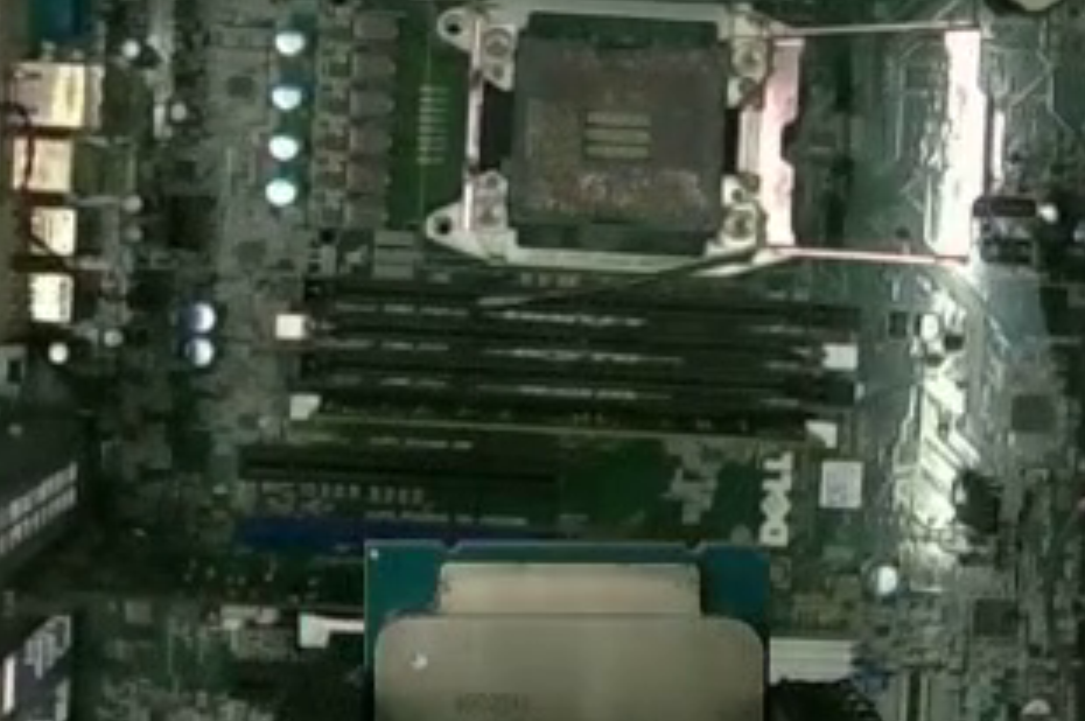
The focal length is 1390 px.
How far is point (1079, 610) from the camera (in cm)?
39.1
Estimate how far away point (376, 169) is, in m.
0.385
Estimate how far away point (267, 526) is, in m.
0.385
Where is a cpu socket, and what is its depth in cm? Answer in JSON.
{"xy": [624, 120], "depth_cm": 38.8}
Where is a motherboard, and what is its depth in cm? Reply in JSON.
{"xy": [509, 173], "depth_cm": 38.7}
